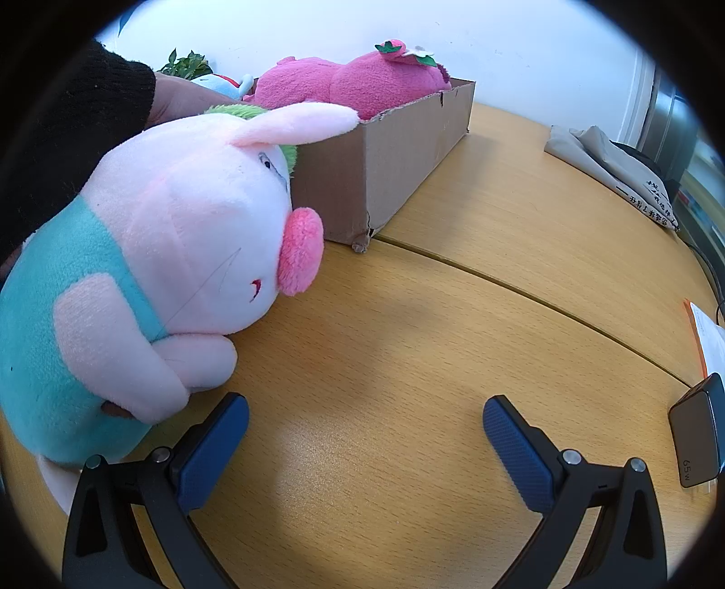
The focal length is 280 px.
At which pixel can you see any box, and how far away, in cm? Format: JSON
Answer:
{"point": [390, 154], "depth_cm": 14.3}
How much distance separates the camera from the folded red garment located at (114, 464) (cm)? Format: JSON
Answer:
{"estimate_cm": null}
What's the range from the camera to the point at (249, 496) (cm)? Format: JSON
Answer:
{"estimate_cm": 8.9}
